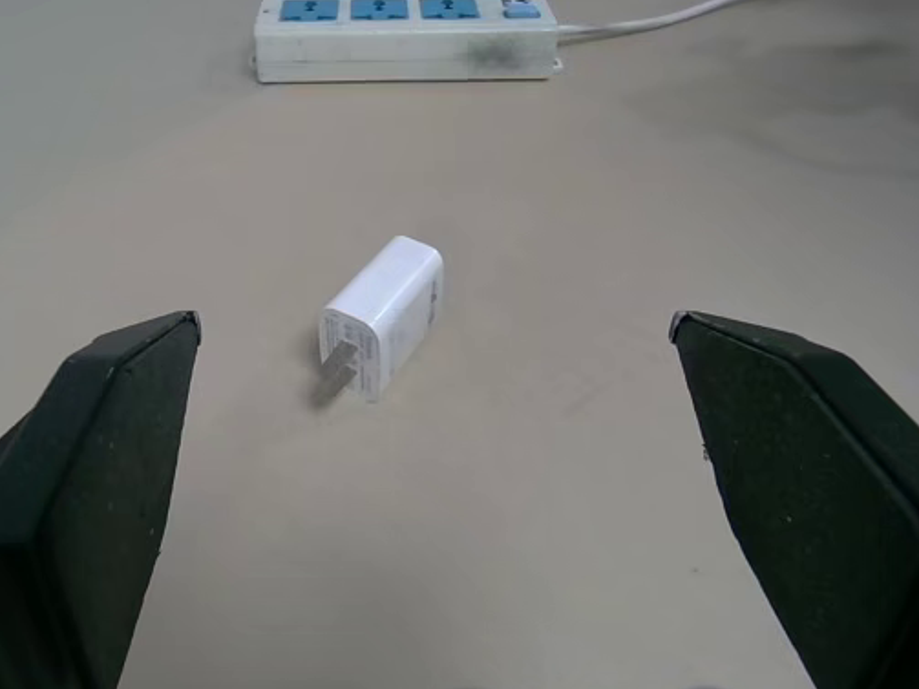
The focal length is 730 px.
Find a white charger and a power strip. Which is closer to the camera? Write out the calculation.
White charger: pixel (379, 317), depth ≈ 22.4 cm
Power strip: pixel (355, 37), depth ≈ 39.6 cm
Comparison: 22.4 < 39.6
Closer to the camera: white charger
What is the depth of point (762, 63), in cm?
42.3
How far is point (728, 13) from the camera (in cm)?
47.3
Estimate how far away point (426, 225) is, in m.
0.317
